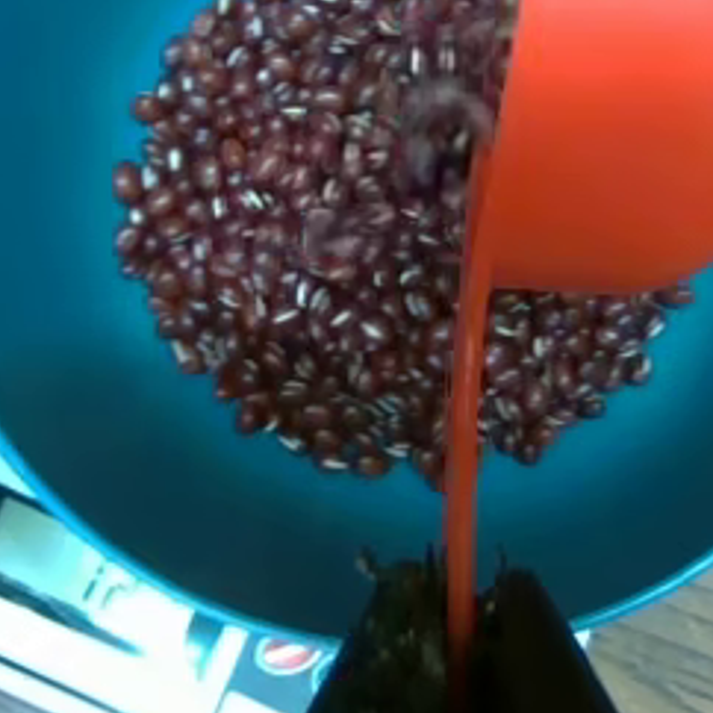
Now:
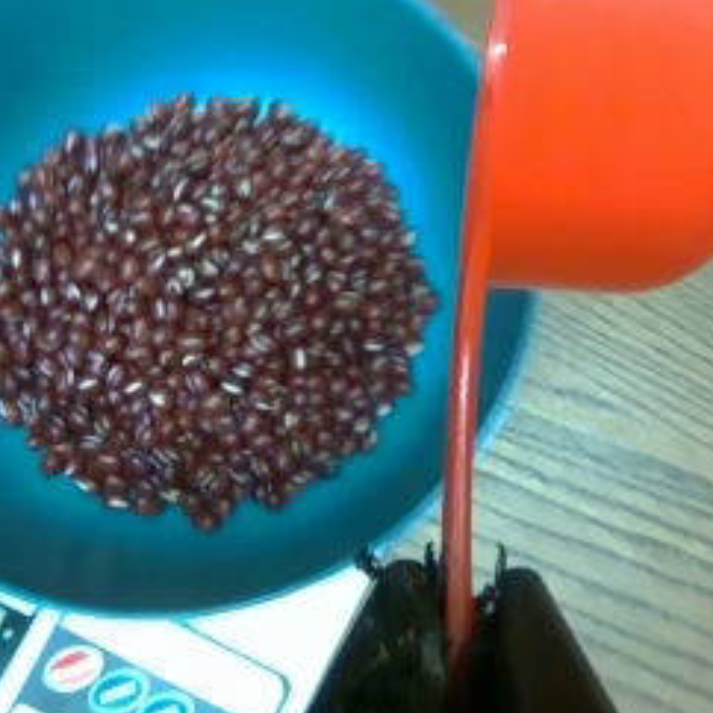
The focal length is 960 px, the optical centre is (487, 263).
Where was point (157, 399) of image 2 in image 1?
[372, 330]
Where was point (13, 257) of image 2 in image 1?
[170, 159]
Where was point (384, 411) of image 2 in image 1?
[656, 328]
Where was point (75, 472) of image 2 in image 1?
[278, 428]
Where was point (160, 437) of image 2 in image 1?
[380, 379]
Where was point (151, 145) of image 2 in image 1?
[327, 0]
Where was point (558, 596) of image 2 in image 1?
out of view
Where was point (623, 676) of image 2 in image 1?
out of view
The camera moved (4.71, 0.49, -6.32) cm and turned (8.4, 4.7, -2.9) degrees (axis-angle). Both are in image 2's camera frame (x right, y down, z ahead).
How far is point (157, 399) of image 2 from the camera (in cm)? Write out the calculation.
In image 1: (372, 330)
Lens distortion: small
Corrected for the turn = (372, 330) rotated by (-8.4, -4.7, 2.9) degrees = (281, 468)
Disparity in x = 281 − 157 = 124 px
Pixels from centre = 281 − 487 = -206 px
Depth = (focal length × move right − pixels from centre × move ahead) ÷ disparity = (960 × 4.71 − (-206) × (-6.32)) ÷ 124 = (4521.6 − 1301.92) ÷ 124 = 3219.68 ÷ 124 = 26.0 cm
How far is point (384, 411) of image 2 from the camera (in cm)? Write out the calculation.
In image 1: (656, 328)
Lens distortion: small
Corrected for the turn = (656, 328) rotated by (-8.4, -4.7, 2.9) degrees = (571, 477)
Disparity in x = 571 − 384 = 187 px
Pixels from centre = 571 − 487 = 84 px
Depth = (focal length × move right − pixels from centre × move ahead) ÷ disparity = (960 × 4.71 − 84 × (-6.32)) ÷ 187 = (4521.6 − (-530.88)) ÷ 187 = 5052.48 ÷ 187 = 27.0 cm
